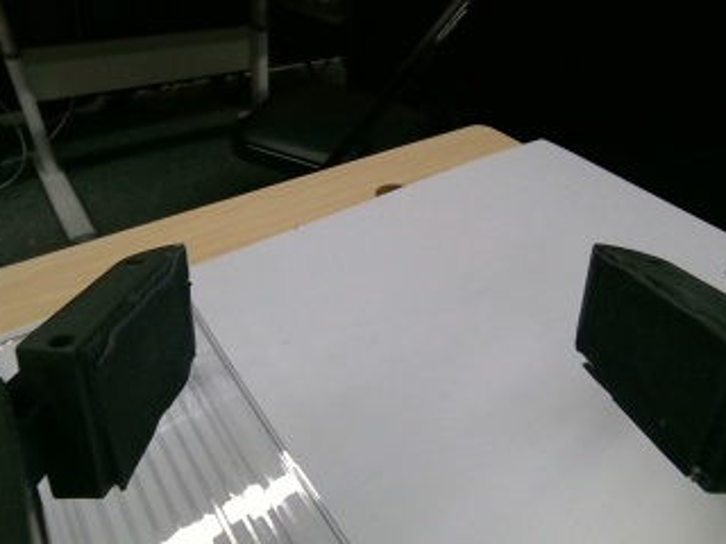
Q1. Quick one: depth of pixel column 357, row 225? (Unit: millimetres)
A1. The depth is 473 millimetres.

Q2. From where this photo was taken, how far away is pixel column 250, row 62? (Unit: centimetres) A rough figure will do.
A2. I'd estimate 174 centimetres.

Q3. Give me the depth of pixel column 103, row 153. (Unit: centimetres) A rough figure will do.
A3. 170 centimetres or so.

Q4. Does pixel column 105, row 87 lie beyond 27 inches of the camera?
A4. yep

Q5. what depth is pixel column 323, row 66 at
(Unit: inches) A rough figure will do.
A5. Somewhere near 91 inches.

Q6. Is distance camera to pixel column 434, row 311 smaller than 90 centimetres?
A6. yep

